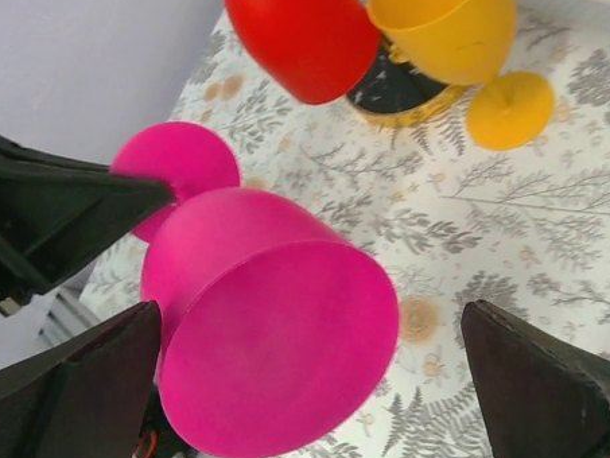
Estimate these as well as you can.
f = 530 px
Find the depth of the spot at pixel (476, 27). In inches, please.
12.6
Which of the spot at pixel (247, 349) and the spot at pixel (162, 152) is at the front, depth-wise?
spot at pixel (247, 349)
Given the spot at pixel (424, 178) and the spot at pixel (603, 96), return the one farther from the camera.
spot at pixel (424, 178)
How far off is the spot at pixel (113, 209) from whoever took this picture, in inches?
11.1
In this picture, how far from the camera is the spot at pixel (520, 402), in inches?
4.2
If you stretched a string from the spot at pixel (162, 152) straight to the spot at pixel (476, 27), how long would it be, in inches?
7.9
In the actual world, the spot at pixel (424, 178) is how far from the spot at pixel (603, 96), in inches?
6.1
